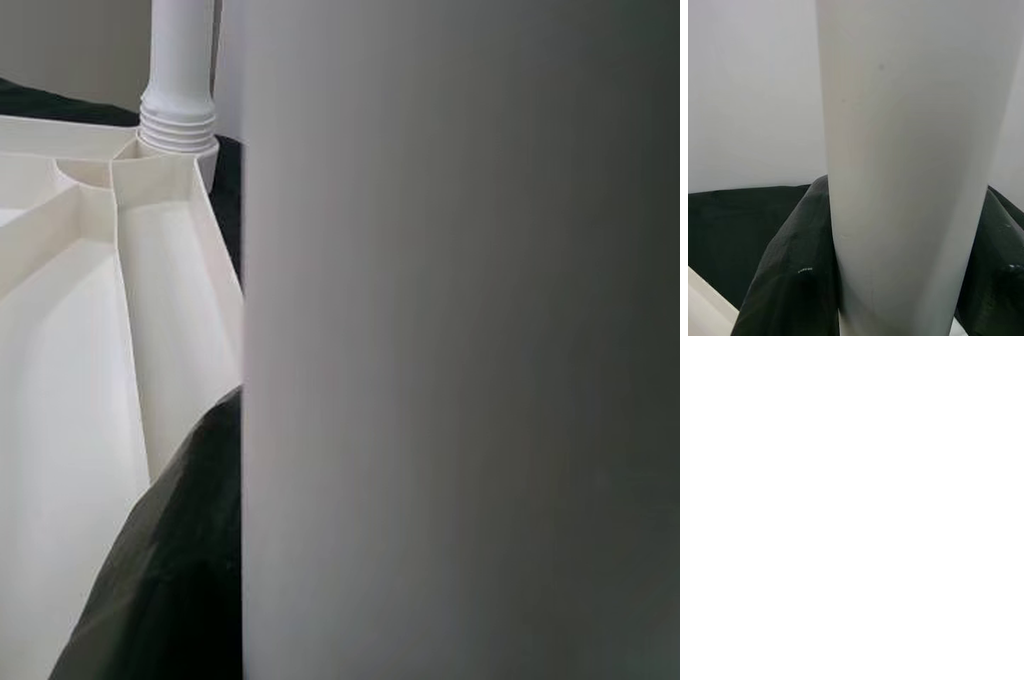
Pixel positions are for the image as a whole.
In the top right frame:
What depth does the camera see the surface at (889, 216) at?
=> 5.5 cm
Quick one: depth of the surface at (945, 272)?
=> 5.9 cm
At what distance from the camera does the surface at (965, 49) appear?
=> 5.4 cm
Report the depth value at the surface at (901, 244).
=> 5.5 cm
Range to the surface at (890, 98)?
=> 5.8 cm
